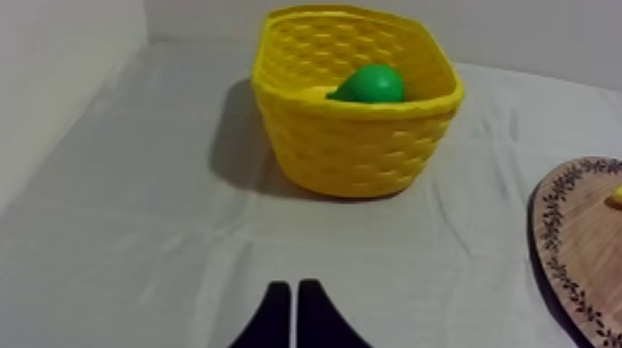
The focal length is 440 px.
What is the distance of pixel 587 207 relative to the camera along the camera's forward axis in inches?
16.31

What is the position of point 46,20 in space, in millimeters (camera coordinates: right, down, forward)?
(-318, -191, 439)

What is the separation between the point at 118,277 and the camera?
345 mm

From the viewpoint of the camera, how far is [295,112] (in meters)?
0.349

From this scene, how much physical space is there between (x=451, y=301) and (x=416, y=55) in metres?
0.295

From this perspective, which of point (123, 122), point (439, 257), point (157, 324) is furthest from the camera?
point (123, 122)

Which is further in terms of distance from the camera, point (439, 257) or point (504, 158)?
point (504, 158)

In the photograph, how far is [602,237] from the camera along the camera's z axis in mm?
381

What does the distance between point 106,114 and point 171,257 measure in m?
0.283

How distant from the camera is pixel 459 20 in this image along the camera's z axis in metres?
0.640

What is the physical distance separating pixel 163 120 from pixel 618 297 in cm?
54.7

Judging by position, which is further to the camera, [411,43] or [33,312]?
[411,43]

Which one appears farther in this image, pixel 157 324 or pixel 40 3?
pixel 40 3

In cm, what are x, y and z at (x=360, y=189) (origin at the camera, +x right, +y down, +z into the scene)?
(4.6, 1.4, 40.8)

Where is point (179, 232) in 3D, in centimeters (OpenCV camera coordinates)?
(-12.0, 5.3, 38.6)

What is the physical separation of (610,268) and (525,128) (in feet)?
0.787

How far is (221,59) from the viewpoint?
2.147ft

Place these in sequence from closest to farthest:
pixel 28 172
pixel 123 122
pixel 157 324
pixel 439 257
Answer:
pixel 157 324
pixel 439 257
pixel 28 172
pixel 123 122

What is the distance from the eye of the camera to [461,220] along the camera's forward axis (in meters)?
0.407

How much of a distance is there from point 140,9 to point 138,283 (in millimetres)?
523

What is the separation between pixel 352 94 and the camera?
491 millimetres

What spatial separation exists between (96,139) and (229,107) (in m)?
0.175

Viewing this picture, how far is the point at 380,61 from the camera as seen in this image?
21.82 inches
